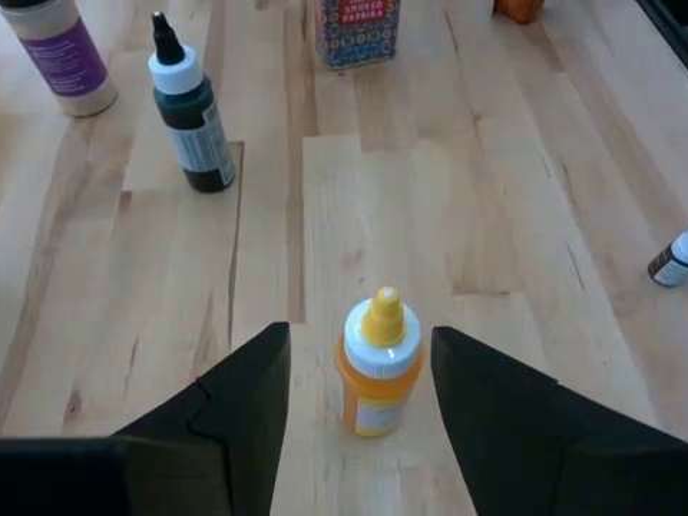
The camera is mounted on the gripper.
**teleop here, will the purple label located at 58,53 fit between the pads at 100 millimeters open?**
yes

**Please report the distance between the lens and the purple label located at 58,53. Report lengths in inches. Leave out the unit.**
13.1

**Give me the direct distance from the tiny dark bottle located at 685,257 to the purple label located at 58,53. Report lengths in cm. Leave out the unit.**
42.4

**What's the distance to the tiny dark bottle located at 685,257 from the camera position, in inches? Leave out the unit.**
9.9

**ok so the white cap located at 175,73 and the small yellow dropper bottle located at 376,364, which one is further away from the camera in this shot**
white cap

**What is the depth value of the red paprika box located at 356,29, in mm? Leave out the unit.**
373

